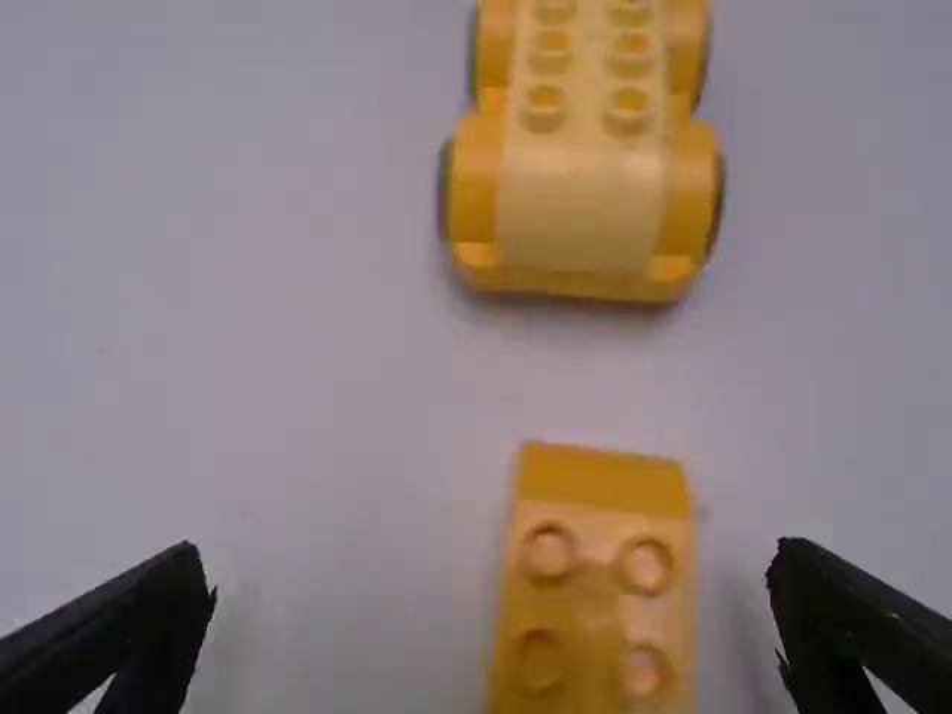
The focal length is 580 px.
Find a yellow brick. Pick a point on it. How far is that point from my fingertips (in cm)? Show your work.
Where the fingertips would meet: at (491, 573), depth ≈ 9.5 cm
Yellow brick: at (595, 597), depth ≈ 9.3 cm
Forward = object depth - fingertip depth = 9.3 - 9.5 = -0.2 cm
Right of the fingertips ≈ 1.7 cm
Down from the fingertips ≈ 0.3 cm
Distance = √(forward² + right² + down²) = √((-0.2)² + 1.7² + 0.3²) = 1.7 cm
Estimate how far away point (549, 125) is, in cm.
11.6
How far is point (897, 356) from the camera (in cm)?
13.3
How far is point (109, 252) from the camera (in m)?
0.158
